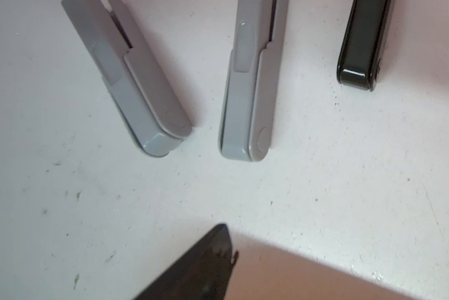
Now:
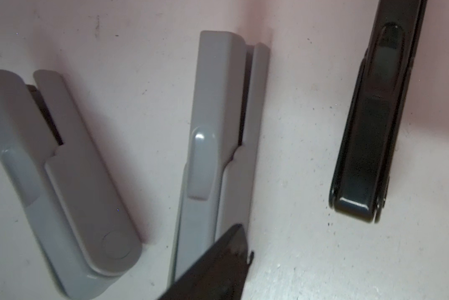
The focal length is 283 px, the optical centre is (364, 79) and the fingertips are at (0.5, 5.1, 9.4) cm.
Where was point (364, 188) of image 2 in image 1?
[362, 60]
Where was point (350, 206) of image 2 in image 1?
[352, 75]
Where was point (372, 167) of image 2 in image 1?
[367, 42]
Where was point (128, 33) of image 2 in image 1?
out of view
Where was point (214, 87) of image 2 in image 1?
out of view
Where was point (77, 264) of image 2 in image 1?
[152, 125]
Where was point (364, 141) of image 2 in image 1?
[362, 27]
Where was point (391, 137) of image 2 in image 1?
[381, 24]
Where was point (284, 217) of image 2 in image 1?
[302, 100]
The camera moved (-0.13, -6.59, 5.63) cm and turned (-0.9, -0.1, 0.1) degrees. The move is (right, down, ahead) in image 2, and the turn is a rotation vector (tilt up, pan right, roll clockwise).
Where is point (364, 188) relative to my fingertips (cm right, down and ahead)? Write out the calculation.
In image 1: (362, 60)
Lens distortion: small
With the camera's turn undone = (362, 60) rotated by (0.9, 0.1, -0.1) degrees = (362, 56)
Parallax in y = 56 - 188 = -132 px
Pixels from centre = 56 - 79 = -23 px
Depth = (focal length × move down - pixels from centre × move ahead) / parallax = (283 × (-6.59) - (-23) × 5.63) / (-132) = (-1864.97 - (-129.49)) / (-132) = -1735.48 / (-132) = 13.1 cm
Right of the camera ≈ 0.0 cm
Down from the camera ≈ 4.7 cm
Offset = (right, down, depth) - fingertips = (0.0, 4.7, 13.1) - (0.5, 5.1, 9.4) = (-0.5, -0.4, 3.7) cm
Would closing now pinch that exact spot? no
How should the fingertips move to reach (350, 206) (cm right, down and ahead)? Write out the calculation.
In image 1: (352, 75)
Lens distortion: small
With the camera's turn undone = (352, 75) rotated by (0.9, 0.1, -0.1) degrees = (352, 71)
Parallax in y = 71 - 206 = -135 px
Pixels from centre = 71 - 79 = -8 px
Depth = (focal length × move down - pixels from centre × move ahead) / parallax = (283 × (-6.59) - (-8) × 5.63) / (-135) = (-1864.97 - (-45.04)) / (-135) = -1819.93 / (-135) = 13.5 cm
Right of the camera ≈ -0.7 cm
Down from the camera ≈ 5.6 cm
Offset = (right, down, depth) - fingertips = (-0.7, 5.6, 13.5) - (0.5, 5.1, 9.4) = (-1.2, 0.5, 4.1) cm
Would closing now pinch that exact spot? no
